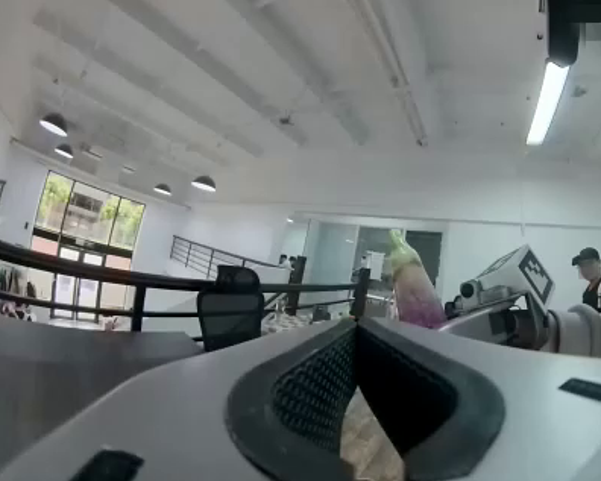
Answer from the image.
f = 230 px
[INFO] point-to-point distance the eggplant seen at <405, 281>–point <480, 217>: 325cm.
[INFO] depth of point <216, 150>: 566cm.
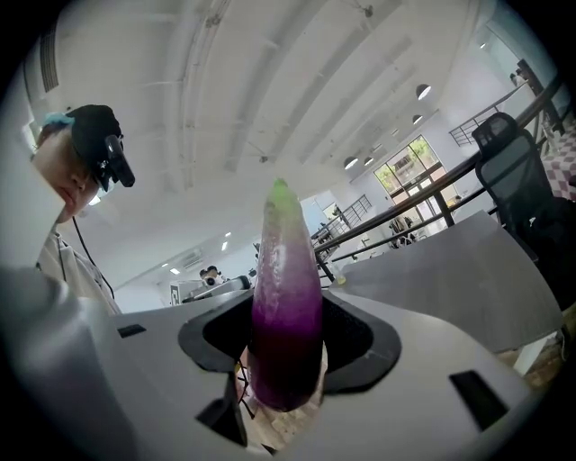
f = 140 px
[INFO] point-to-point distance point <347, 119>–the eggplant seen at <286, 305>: 547cm.
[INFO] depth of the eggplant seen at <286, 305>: 7cm.
